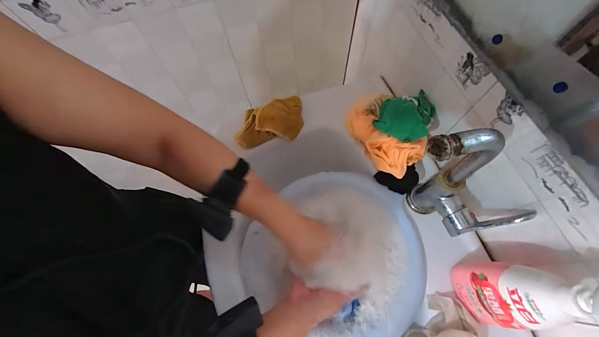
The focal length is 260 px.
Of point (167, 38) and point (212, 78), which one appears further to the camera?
point (212, 78)

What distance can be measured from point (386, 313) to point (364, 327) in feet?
0.141

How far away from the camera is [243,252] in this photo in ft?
1.513

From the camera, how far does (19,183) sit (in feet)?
0.761

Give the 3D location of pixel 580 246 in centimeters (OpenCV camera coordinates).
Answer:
(32.1, 8.9, 30.0)

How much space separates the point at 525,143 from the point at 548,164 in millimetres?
33

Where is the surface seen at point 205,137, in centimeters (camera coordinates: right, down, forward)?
(-12.4, -4.0, 34.5)

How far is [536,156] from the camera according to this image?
0.316 m

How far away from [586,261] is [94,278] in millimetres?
537

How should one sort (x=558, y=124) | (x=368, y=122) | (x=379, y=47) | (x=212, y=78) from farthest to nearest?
(x=212, y=78)
(x=379, y=47)
(x=368, y=122)
(x=558, y=124)

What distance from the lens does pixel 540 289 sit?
27.7 centimetres

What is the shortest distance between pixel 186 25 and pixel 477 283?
654mm

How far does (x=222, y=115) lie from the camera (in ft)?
2.403

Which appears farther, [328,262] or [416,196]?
[416,196]

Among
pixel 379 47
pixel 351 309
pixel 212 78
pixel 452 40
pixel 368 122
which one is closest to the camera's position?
pixel 452 40

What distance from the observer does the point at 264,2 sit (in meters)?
0.516

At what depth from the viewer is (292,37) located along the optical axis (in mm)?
605

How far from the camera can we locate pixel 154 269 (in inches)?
12.47

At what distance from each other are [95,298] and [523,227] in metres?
0.529

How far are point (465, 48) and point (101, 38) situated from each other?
600 mm

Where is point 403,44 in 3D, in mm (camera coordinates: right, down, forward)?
(194, -232, 492)

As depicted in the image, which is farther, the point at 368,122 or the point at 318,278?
the point at 368,122

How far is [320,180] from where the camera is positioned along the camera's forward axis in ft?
1.667
